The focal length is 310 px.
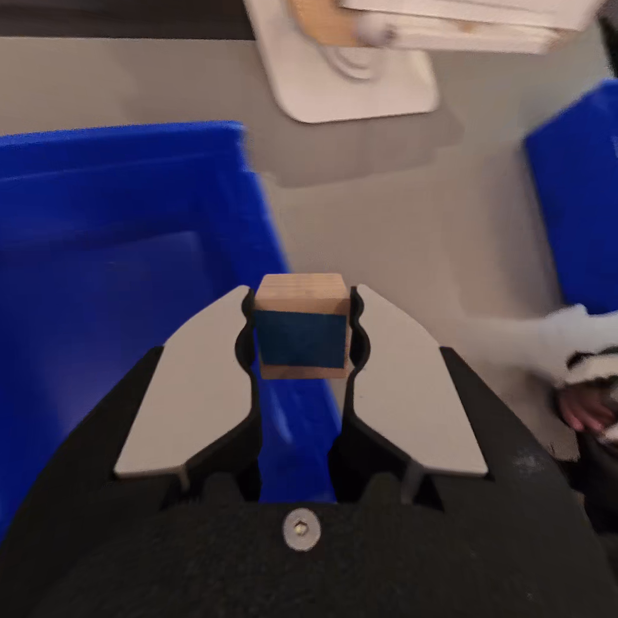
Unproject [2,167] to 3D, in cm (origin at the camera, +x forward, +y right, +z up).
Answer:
(16.5, -16.2, 7.4)

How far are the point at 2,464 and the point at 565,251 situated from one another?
659 millimetres

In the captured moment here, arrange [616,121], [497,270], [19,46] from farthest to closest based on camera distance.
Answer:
[616,121], [497,270], [19,46]

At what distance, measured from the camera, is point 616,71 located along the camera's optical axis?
1.784 metres

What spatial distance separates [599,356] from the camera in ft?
1.177

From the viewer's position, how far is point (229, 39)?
0.315m

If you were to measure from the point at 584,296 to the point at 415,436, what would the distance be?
541mm

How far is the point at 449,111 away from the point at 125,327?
0.473 m

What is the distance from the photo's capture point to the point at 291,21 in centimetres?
33.9

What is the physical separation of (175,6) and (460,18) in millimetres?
255

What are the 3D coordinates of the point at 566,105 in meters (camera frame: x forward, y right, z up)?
(0.535, 0.435, 0.341)

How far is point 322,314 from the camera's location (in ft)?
0.412

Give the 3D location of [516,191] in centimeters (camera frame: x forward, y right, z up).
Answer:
(46.4, 30.6, 17.1)

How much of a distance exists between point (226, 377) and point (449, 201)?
0.418 meters

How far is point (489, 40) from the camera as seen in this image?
10.02 inches

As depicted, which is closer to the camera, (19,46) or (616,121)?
(19,46)

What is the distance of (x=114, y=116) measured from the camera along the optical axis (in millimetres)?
268

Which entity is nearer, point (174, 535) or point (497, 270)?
point (174, 535)

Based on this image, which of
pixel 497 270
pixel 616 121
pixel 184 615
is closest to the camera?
pixel 184 615

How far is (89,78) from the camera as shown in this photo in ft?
0.865

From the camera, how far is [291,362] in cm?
13.4

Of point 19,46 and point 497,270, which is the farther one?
point 497,270

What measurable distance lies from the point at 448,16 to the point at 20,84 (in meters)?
0.334
